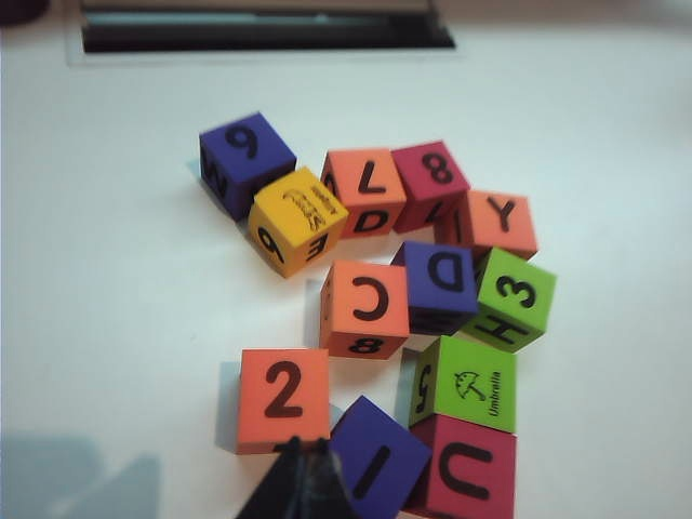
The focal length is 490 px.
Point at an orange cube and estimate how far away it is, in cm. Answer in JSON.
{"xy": [487, 221], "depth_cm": 36.7}
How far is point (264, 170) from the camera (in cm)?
34.5
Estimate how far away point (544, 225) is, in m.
0.445
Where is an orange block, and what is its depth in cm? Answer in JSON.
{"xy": [284, 383], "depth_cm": 27.4}
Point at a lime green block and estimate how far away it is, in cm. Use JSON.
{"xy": [465, 381], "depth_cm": 30.0}
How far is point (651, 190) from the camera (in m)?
0.501
